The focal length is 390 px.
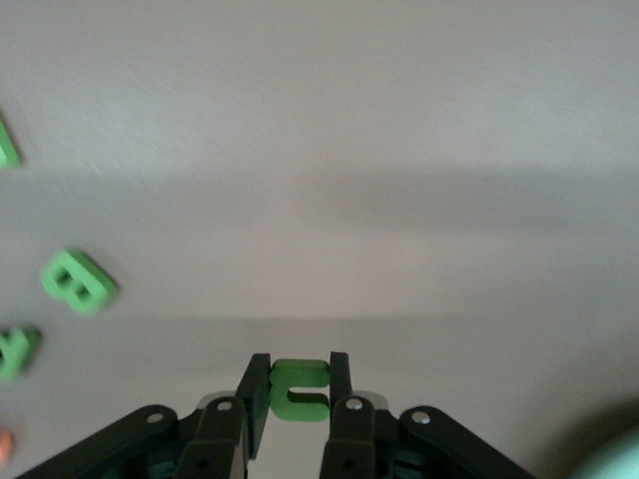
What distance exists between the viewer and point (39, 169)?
0.195 metres

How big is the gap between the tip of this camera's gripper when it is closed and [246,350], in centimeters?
5.8

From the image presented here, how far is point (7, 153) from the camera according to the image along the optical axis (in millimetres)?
188

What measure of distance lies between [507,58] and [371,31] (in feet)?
0.215

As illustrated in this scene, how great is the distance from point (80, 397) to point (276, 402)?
0.470ft

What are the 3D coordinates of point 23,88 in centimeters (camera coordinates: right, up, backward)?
(-14.6, 7.6, -18.7)

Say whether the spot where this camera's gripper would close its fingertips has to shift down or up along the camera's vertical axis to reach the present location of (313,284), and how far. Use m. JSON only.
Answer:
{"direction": "up", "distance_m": 0.040}

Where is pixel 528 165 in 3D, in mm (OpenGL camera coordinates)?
(102, 39, -191)

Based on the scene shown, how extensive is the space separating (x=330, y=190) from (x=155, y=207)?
9.1 cm

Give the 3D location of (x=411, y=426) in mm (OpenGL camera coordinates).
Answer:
(25, -51, -106)

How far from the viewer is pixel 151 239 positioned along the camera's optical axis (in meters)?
0.201

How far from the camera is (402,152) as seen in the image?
19.1 cm

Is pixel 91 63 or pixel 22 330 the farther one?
pixel 22 330

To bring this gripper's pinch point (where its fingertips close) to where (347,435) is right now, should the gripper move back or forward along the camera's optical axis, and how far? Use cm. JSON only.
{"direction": "back", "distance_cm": 6.5}

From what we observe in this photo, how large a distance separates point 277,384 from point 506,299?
0.131 meters

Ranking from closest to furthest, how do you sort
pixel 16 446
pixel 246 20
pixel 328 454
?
1. pixel 328 454
2. pixel 246 20
3. pixel 16 446

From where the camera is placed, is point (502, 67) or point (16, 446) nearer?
point (502, 67)

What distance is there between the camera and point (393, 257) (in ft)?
0.661

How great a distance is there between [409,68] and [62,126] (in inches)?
6.80

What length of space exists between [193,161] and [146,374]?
4.84 inches

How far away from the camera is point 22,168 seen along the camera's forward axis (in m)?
0.195

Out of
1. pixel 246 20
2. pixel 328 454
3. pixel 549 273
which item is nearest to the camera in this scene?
pixel 328 454

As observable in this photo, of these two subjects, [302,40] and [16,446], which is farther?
[16,446]

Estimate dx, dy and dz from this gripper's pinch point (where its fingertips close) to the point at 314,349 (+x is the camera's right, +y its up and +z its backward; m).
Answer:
(0.006, 0.004, -0.048)

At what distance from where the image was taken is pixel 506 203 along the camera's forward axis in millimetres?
195

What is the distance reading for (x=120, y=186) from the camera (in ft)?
0.644

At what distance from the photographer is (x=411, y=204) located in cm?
19.6
